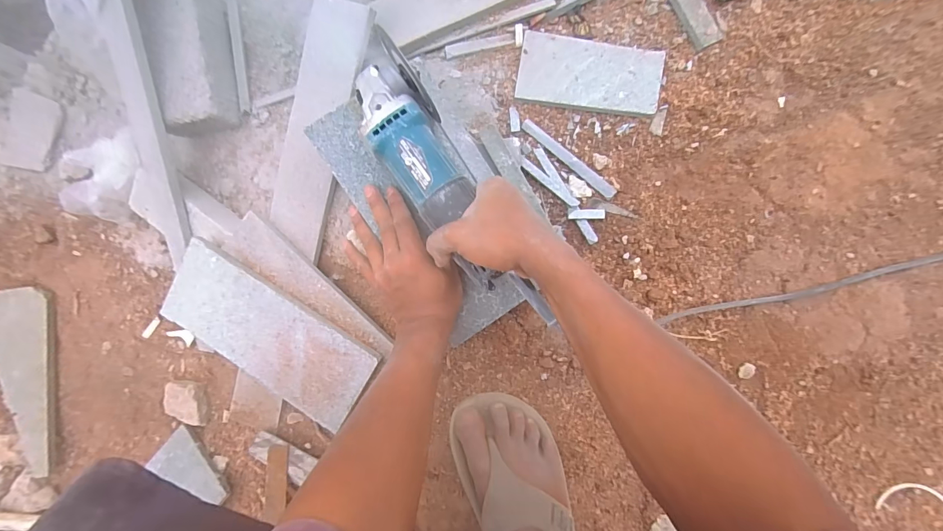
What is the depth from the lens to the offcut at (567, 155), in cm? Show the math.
Edge pixels: (522, 122), (614, 196)
Physical size parallel to the image plane ≈ 15.1 cm
Size in the image = √((614 − 522)² + (196 − 122)²) = 118 px
Focal length ≈ 400 px
Depth = focal length × physical size / size in the image = 400 × 15.1 / 118 = 51.2 cm
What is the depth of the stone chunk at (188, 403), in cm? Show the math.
Edge pixels: (187, 380), (187, 424)
Physical size parallel to the image plane ≈ 6.6 cm
Size in the image = 424 − 380 = 44 px
Depth = focal length × physical size / size in the image = 400 × 6.6 / 44 = 60.0 cm
